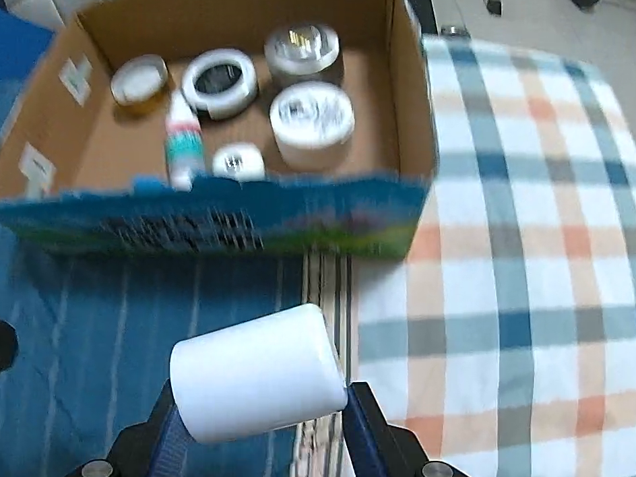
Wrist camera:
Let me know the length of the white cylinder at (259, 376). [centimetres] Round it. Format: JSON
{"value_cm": 4}
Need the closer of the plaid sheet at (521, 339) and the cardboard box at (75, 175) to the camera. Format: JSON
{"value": "plaid sheet"}
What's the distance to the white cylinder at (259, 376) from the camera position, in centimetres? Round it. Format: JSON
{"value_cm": 10}
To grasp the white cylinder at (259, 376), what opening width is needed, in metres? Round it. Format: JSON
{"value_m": 0.03}
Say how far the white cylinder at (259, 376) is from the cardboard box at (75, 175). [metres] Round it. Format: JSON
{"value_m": 0.36}
